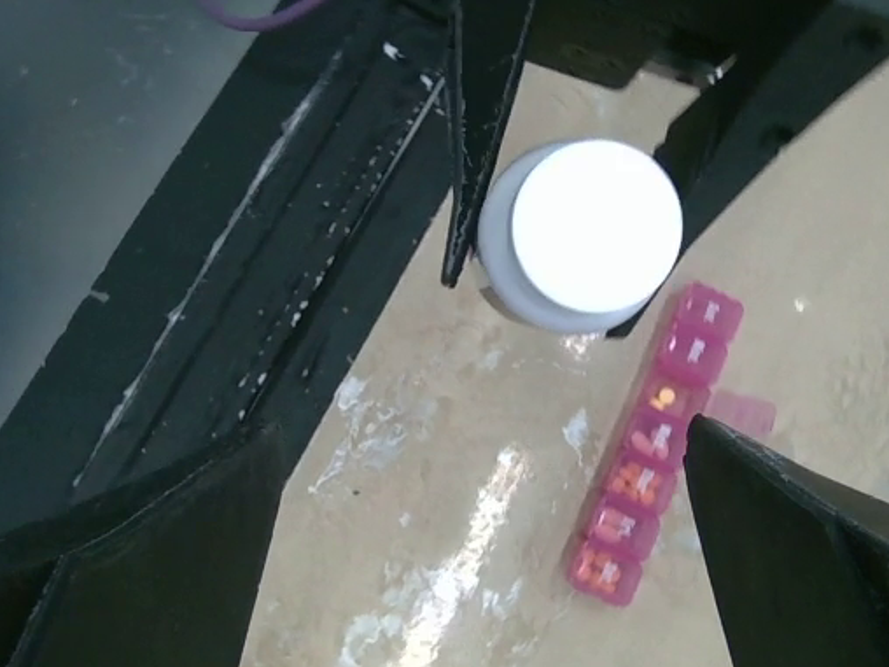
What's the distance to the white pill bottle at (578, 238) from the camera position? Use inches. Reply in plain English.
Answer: From the viewpoint of this photo, the white pill bottle at (578, 238) is 6.0 in away.
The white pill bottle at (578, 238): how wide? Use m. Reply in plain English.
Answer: The breadth of the white pill bottle at (578, 238) is about 0.047 m.
